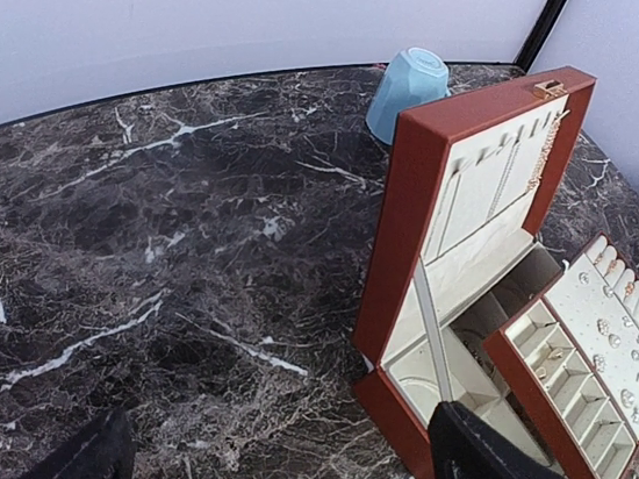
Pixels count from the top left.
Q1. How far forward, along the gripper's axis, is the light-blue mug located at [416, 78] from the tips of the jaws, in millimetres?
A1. Approx. 373 millimetres.

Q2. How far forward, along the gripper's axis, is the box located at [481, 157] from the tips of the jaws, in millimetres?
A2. Approx. 145 millimetres.

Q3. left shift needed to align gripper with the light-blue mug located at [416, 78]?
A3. No.

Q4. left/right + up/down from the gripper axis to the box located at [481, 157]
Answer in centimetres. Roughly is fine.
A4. It's 12 centimetres right and 4 centimetres up in the gripper's frame.

